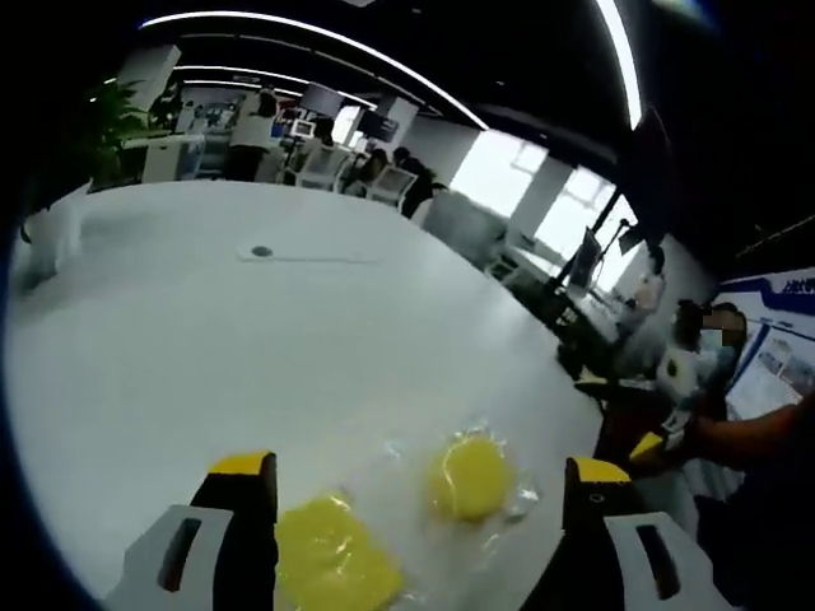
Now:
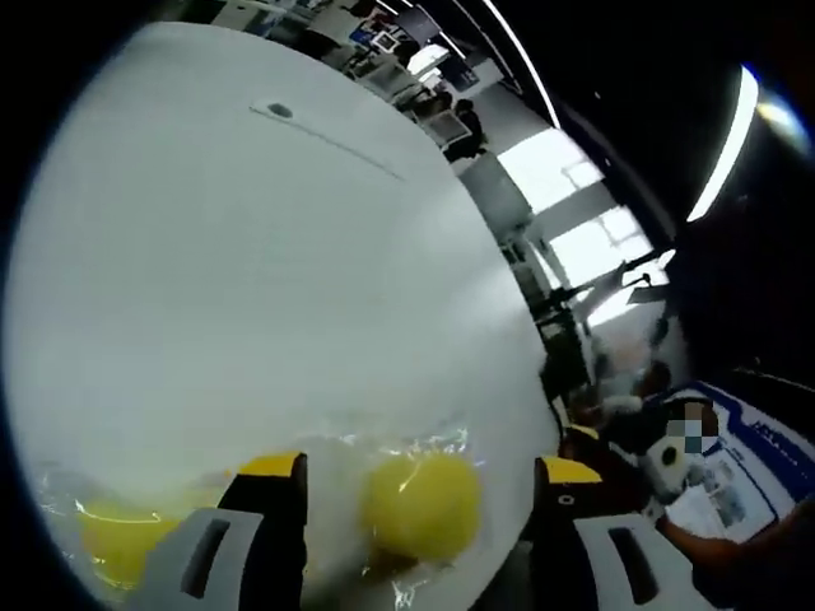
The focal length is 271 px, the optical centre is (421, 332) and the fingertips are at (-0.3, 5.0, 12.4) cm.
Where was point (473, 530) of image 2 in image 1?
[512, 492]
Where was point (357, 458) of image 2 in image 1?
[405, 462]
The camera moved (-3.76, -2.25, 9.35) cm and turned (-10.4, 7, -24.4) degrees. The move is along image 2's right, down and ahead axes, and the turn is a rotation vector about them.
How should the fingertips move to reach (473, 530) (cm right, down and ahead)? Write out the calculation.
Same point in image 1: (512, 492)
Lens distortion: too large to triangulate
Depth ≈ 14.3 cm
Right of the camera ≈ 3.4 cm
Down from the camera ≈ 13.2 cm
From the fingertips = (right, down, depth) - fingertips = (3.4, 13.2, 14.3) - (-0.3, 5.0, 12.4) = (3.7, 8.2, 1.9) cm
Between the fingers? no
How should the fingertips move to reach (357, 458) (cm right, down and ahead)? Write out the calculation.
Same point in image 1: (405, 462)
Lens distortion: small
Corrected for the turn = (405, 462) rotated by (10.4, -7, 24.4) degrees = (334, 386)
Shift in y = 386 - 458 = -72 px
Pixels from centre = 386 - 332 = 54 px
Depth = (focal length * move down - pixels from centre * move ahead) / shift = (271 * (-2.25) - 54 * 9.35) / (-72) = (-609.75 - 504.9) / (-72) = -1114.65 / (-72) = 15.5 cm
Right of the camera ≈ -4.1 cm
Down from the camera ≈ 8.0 cm
From the fingertips = (right, down, depth) - fingertips = (-4.1, 8.0, 15.5) - (-0.3, 5.0, 12.4) = (-3.8, 3.0, 3.1) cm
Between the fingers? no
